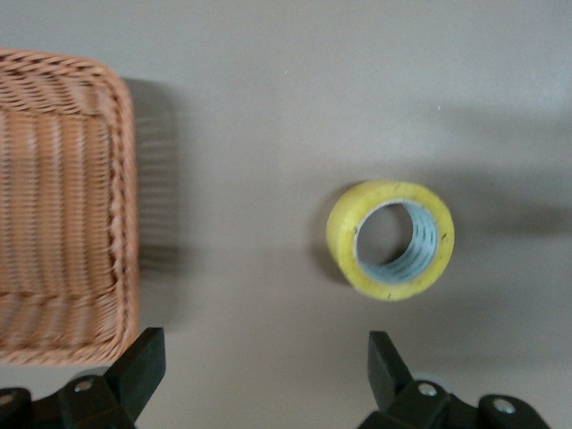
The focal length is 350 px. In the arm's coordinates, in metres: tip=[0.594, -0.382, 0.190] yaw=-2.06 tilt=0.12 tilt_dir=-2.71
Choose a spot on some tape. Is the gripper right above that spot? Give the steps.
Tape: pixel (341, 235)
Where the gripper would land: (260, 250)
Offset right in the picture ≈ 0.071 m
Offset up in the picture ≈ 0.023 m
Picture right, in the arm's axes = (cos(yaw), sin(yaw)) = (cos(-2.06), sin(-2.06)) = (-0.470, -0.883)
Picture up, in the arm's axes = (-sin(yaw), cos(yaw)) = (0.883, -0.470)
Move = offset right × picture right + offset up × picture up = 0.071 × (-0.470, -0.883) + 0.023 × (0.883, -0.470) = (-0.013, -0.074) m
Target = tip + move = (0.594, -0.382) + (-0.013, -0.074) = (0.581, -0.456) m
Distance to move = √((-0.013)² + (-0.074)²) = 0.075 m
Lined up (within 0.02 m)? 0.075 ≥ 0.02, so no
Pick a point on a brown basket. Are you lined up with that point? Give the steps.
Brown basket: pixel (63, 206)
Where the gripper would land: (260, 250)
Offset right in the picture ≈ -0.181 m
Offset up in the picture ≈ 0.052 m
Picture right, in the arm's axes = (cos(yaw), sin(yaw)) = (cos(-2.06), sin(-2.06)) = (-0.470, -0.883)
Picture up, in the arm's axes = (-sin(yaw), cos(yaw)) = (0.883, -0.470)
Move = offset right × picture right + offset up × picture up = -0.181 × (-0.470, -0.883) + 0.052 × (0.883, -0.470) = (0.131, 0.135) m
Target = tip + move = (0.594, -0.382) + (0.131, 0.135) = (0.725, -0.247) m
Distance to move = √(0.131² + 0.135²) = 0.188 m
Lined up (within 0.02 m)? 0.188 ≥ 0.02, so no
